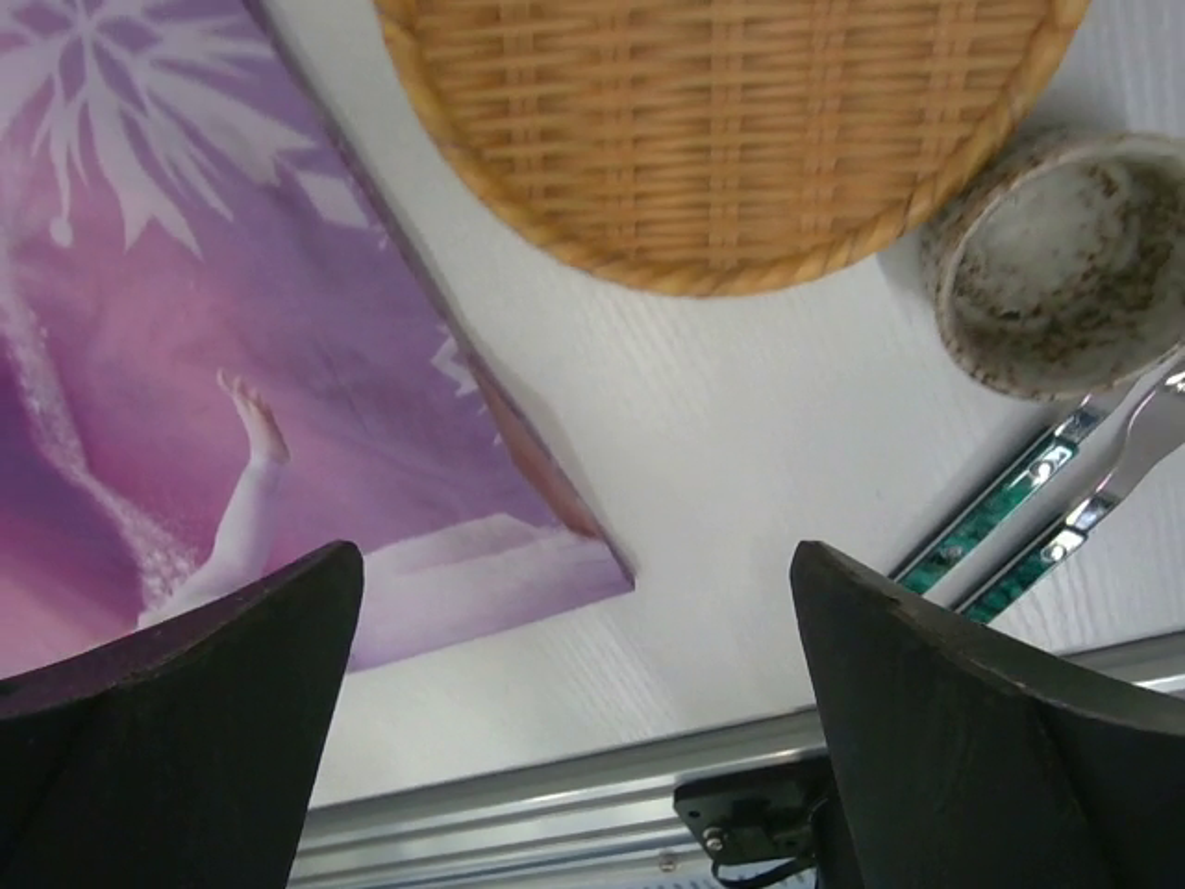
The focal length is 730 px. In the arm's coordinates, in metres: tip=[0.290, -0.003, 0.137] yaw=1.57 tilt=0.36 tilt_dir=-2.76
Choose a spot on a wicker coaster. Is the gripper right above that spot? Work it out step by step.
Wicker coaster: at (680, 147)
Where the gripper would land: (627, 330)
Gap right in the image: about 0.015 m
Gap up in the image: about 0.063 m
Image right, in the arm's axes = (cos(yaw), sin(yaw)) = (cos(1.57), sin(1.57)) = (0.001, 1.000)
Image up, in the arm's axes = (-sin(yaw), cos(yaw)) = (-1.000, 0.001)
Move = gap right * image right + gap up * image up = 0.015 * (0.001, 1.000) + 0.063 * (-1.000, 0.001) = (-0.063, 0.015) m
Goal = tip + move = (0.290, -0.003) + (-0.063, 0.015) = (0.227, 0.012) m
Length of the move = sqrt((-0.063)^2 + 0.015^2) = 0.065 m
Lined up (within 0.02 m)? 0.065 >= 0.02, so no
